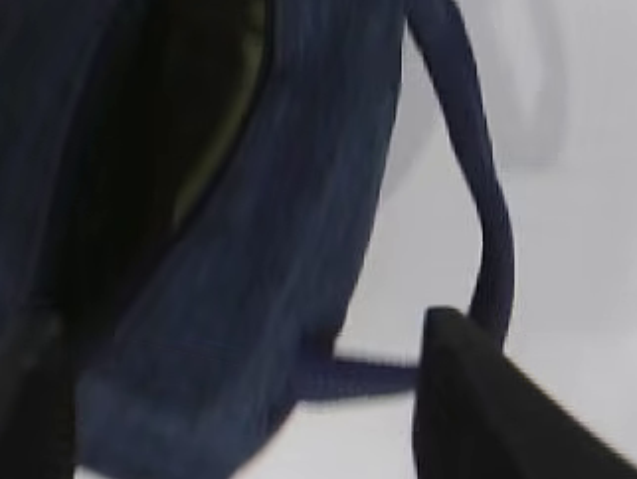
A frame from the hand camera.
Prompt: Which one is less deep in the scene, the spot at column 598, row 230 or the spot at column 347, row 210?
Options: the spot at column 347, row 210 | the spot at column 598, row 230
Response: the spot at column 347, row 210

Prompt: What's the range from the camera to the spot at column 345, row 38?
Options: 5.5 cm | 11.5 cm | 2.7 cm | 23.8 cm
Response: 23.8 cm

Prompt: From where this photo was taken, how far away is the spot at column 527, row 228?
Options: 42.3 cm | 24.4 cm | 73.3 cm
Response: 42.3 cm

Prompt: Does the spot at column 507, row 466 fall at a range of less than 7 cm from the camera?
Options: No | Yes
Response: No

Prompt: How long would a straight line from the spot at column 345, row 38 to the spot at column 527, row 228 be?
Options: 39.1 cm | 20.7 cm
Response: 20.7 cm

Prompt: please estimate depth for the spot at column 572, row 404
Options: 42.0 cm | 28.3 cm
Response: 42.0 cm

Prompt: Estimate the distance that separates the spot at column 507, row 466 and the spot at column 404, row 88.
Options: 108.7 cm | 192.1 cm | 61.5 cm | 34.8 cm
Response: 34.8 cm

